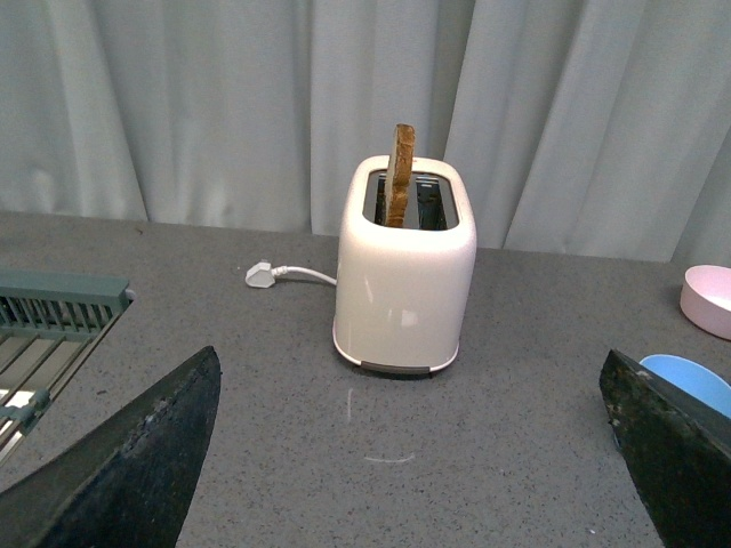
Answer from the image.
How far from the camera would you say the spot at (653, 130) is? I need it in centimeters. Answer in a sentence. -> The estimated depth of the spot at (653, 130) from the camera is 59.8 cm.
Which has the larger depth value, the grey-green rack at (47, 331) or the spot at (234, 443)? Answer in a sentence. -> Out of the grey-green rack at (47, 331) and the spot at (234, 443), the one further from the camera is the grey-green rack at (47, 331).
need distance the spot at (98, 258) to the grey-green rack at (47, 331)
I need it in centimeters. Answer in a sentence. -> The 3D distance between the spot at (98, 258) and the grey-green rack at (47, 331) comes to 11.6 cm.
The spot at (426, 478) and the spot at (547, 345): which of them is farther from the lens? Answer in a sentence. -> Of the spot at (426, 478) and the spot at (547, 345), the one farther from the camera is the spot at (547, 345).
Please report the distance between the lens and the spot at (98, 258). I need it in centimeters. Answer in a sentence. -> From where the picture was taken, the spot at (98, 258) is about 63.5 cm away.
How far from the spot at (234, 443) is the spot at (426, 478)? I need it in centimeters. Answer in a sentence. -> A straight line from the spot at (426, 478) to the spot at (234, 443) would be 16.8 cm long.
